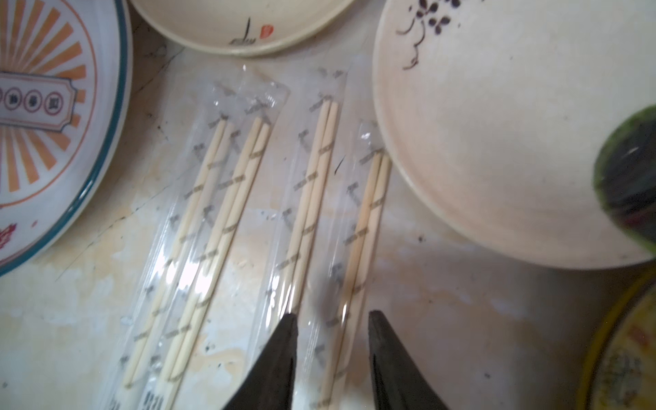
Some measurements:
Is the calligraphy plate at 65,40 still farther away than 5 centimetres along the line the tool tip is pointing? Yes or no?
yes

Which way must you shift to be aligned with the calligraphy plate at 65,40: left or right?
left

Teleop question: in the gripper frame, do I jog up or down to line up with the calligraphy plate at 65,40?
up

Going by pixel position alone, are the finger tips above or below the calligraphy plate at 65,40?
below

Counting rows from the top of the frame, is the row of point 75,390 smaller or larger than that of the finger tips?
larger

